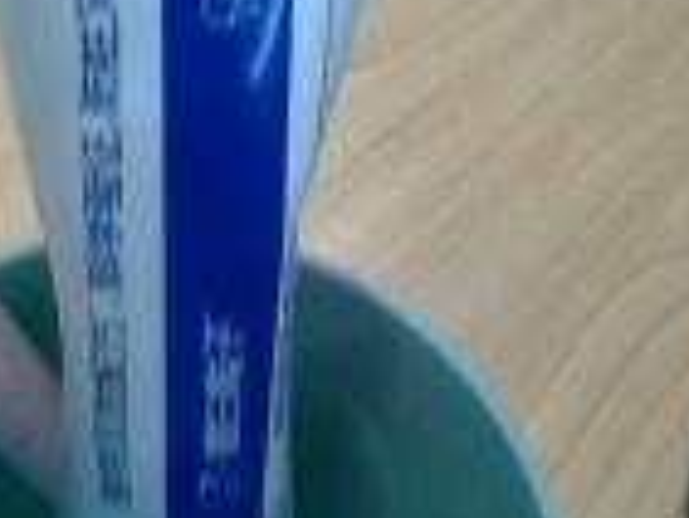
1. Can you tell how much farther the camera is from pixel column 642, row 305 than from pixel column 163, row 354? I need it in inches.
7.7 in
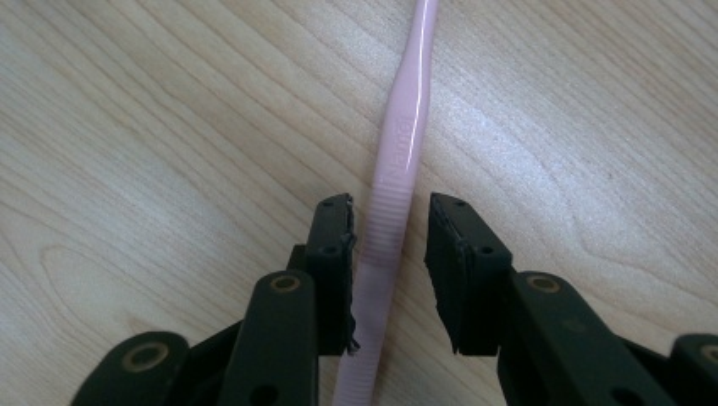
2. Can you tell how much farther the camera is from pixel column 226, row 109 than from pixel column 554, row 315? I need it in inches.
2.6 in
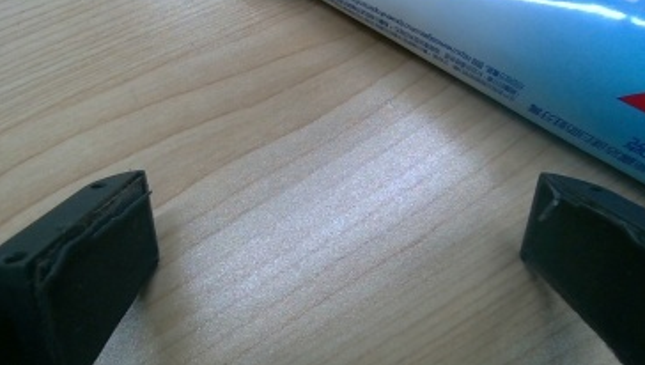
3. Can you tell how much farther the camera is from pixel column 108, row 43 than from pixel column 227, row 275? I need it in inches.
1.1 in
